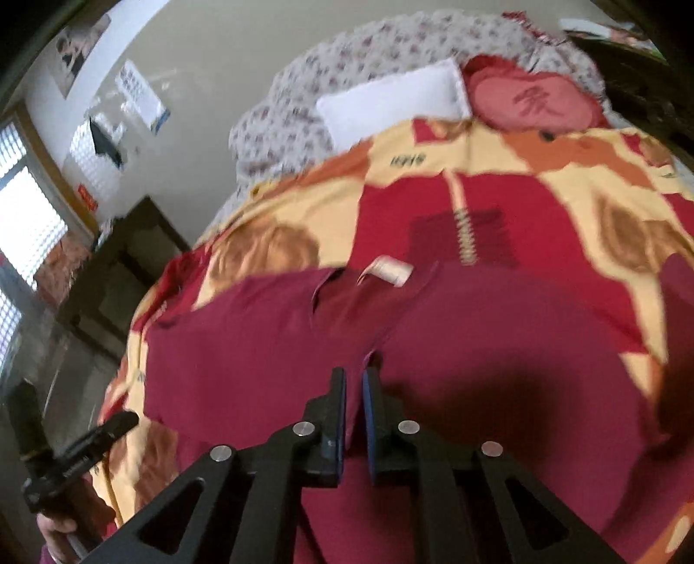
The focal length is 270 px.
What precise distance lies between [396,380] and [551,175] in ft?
1.092

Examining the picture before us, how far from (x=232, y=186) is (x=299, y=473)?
4.953 feet

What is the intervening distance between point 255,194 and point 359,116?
356 millimetres

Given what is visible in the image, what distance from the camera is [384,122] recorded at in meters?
0.538

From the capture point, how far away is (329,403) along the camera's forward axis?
0.092 metres

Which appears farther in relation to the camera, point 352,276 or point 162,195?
point 162,195

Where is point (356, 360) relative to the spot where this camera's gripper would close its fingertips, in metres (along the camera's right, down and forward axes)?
(0.004, -0.003, 0.040)

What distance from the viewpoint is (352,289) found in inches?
8.62

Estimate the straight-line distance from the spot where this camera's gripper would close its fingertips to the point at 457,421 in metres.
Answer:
0.059

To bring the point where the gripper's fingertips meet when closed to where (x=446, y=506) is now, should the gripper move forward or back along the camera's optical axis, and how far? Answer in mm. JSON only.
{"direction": "back", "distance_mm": 84}

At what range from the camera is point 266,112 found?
68.4 cm

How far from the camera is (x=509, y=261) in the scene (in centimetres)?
21.8

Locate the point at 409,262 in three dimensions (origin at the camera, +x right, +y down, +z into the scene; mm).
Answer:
(64, -48, 274)

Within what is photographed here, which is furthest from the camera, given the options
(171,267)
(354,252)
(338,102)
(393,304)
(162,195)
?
(162,195)

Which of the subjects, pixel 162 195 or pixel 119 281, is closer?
pixel 162 195

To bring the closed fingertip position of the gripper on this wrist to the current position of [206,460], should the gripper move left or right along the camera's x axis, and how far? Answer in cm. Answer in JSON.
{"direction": "left", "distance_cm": 4.1}

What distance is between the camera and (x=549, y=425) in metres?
0.099

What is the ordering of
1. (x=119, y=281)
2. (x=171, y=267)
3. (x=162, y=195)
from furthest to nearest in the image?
(x=119, y=281) → (x=162, y=195) → (x=171, y=267)

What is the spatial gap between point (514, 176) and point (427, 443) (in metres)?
0.347

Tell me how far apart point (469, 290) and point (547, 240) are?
0.141 m

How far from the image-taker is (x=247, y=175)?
2.785 feet

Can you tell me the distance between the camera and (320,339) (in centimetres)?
19.1

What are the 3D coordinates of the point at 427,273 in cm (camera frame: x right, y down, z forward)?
(6.1, -2.6, 19.7)

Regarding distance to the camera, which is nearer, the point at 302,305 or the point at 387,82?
the point at 302,305

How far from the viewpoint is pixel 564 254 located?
190 mm

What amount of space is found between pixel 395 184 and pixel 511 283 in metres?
0.249

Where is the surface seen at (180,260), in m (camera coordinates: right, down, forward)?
(-0.382, -0.108, 0.516)
